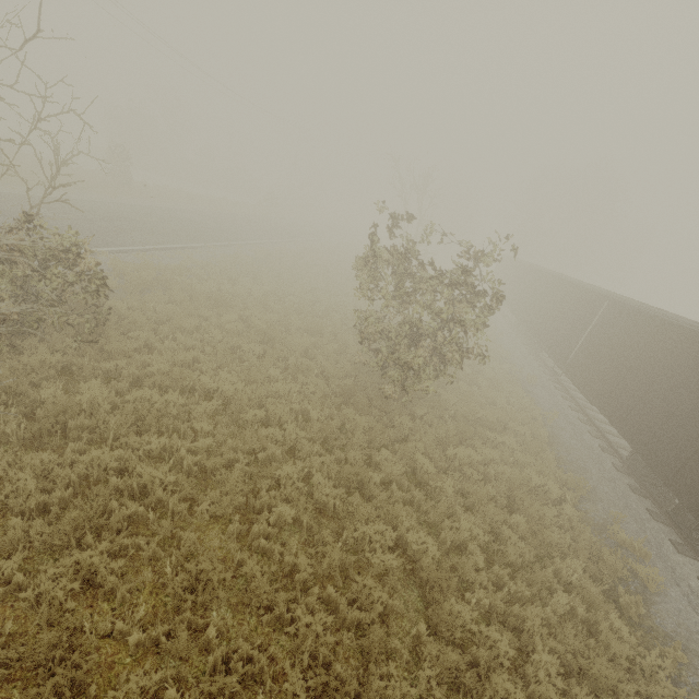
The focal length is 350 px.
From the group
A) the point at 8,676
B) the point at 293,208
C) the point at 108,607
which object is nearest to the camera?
the point at 8,676

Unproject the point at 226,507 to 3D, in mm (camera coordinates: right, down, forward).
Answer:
(-2098, 2695, 5969)

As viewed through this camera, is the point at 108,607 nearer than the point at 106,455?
Yes

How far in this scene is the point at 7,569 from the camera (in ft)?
13.5

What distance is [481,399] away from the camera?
45.3 feet

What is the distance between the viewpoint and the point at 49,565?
13.7 ft

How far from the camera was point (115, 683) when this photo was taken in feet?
12.8

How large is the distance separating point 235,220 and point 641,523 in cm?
3164

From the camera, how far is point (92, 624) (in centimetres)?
426

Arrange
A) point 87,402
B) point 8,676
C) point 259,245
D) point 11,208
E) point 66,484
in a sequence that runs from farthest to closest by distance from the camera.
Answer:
point 259,245
point 11,208
point 87,402
point 66,484
point 8,676

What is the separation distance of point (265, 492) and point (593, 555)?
25.6ft

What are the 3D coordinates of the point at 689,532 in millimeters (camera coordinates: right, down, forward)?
(7628, 4102, 7836)

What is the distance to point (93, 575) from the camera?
176 inches

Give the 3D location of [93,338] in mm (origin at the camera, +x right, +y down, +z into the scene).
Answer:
(-6572, -294, 8969)

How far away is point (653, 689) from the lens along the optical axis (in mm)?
5426

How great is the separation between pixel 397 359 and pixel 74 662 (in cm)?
841

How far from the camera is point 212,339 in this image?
10758 mm

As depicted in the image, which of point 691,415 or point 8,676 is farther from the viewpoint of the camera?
point 691,415

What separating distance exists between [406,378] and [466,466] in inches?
114

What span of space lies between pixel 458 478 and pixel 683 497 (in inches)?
203

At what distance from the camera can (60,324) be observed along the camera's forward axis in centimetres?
807

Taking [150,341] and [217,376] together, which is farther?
[150,341]
